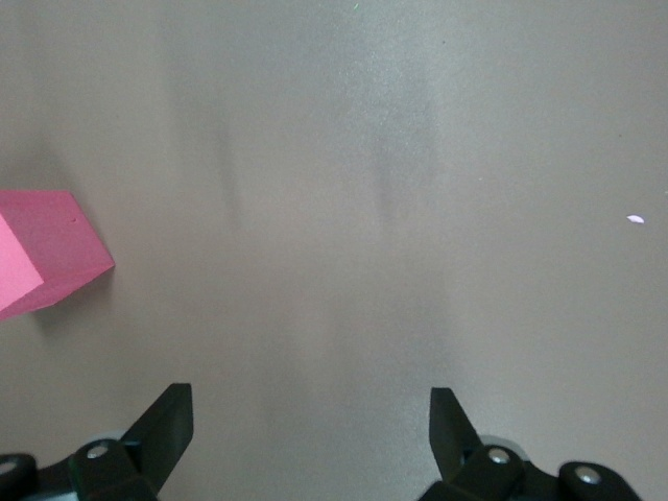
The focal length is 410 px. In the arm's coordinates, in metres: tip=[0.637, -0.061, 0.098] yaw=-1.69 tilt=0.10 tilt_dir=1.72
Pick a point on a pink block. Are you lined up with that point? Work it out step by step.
Pink block: at (52, 251)
Where the gripper would land: (336, 331)
Gap right in the image ≈ -0.164 m
Gap up in the image ≈ 0.059 m
Image right, in the arm's axes = (cos(yaw), sin(yaw)) = (cos(-1.69), sin(-1.69)) = (-0.119, -0.993)
Image up, in the arm's axes = (-sin(yaw), cos(yaw)) = (0.993, -0.119)
Move = gap right * image right + gap up * image up = -0.164 * (-0.119, -0.993) + 0.059 * (0.993, -0.119) = (0.078, 0.156) m
Target = tip + move = (0.637, -0.061) + (0.078, 0.156) = (0.715, 0.095) m
Length of the move = sqrt(0.078^2 + 0.156^2) = 0.174 m
Lined up (within 0.02 m)? 0.174 >= 0.02, so no
